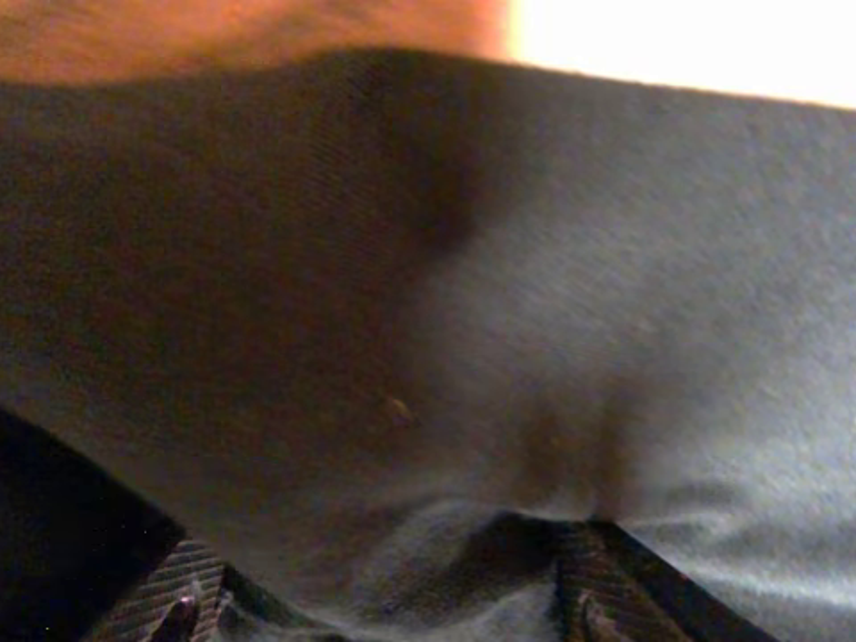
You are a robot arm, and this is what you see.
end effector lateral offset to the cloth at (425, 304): 0.5 cm right.
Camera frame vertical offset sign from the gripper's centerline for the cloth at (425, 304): Up.
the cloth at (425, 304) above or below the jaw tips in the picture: Above.
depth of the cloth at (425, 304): 7.4 cm.
